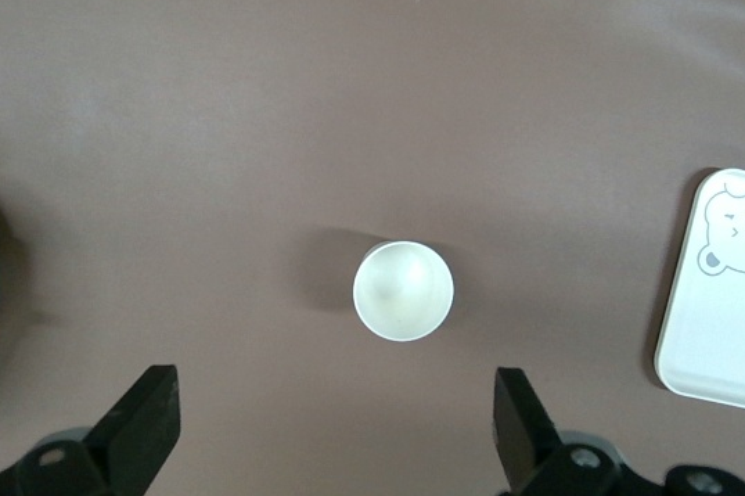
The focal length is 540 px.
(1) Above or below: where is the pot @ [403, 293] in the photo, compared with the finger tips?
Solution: above
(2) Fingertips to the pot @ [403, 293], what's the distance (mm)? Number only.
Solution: 326
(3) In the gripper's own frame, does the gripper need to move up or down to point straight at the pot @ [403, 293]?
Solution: down
